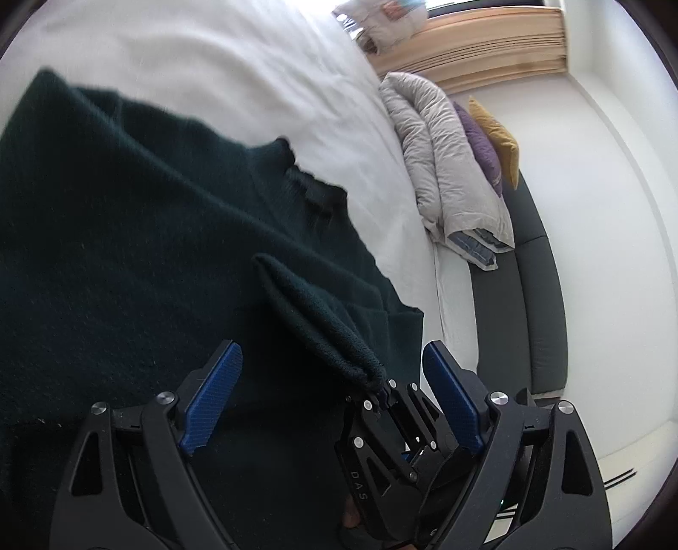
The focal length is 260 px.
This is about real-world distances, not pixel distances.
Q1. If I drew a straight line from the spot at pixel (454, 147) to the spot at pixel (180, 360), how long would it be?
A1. 111.6 centimetres

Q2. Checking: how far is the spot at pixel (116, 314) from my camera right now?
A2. 10.8 centimetres

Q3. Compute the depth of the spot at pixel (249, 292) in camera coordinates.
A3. 19.5 centimetres

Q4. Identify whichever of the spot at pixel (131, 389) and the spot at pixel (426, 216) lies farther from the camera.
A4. the spot at pixel (426, 216)

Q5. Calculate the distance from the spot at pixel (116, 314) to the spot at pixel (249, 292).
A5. 10.6 centimetres

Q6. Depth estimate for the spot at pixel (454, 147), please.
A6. 89.8 centimetres

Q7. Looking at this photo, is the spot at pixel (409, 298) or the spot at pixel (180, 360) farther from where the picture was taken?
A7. the spot at pixel (409, 298)

